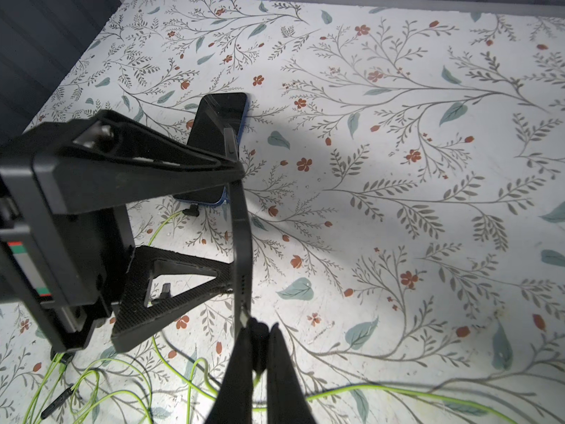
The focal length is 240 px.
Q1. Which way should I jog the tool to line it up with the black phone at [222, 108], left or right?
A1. Left, judging by the image.

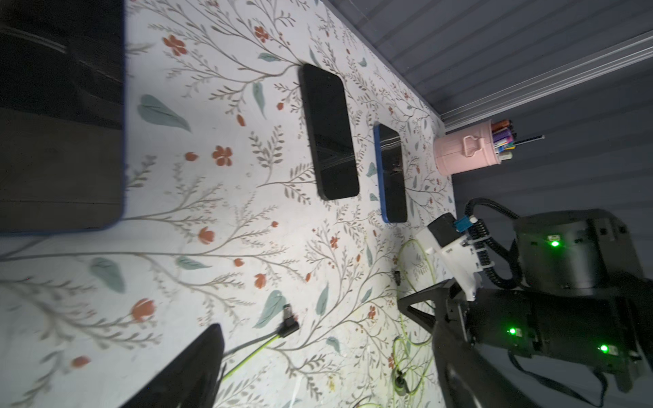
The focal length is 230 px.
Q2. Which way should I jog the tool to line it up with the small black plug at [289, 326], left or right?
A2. Left, judging by the image.

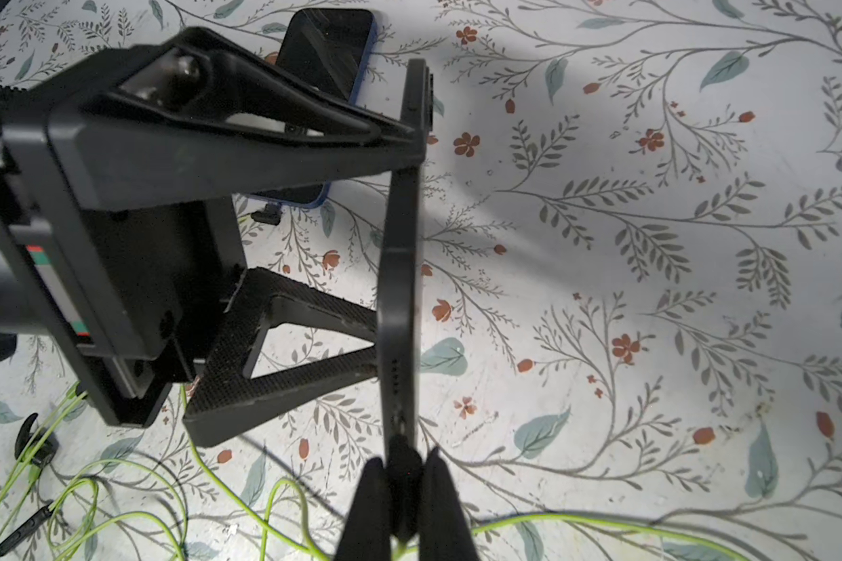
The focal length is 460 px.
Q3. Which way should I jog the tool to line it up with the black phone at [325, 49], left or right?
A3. Left, judging by the image.

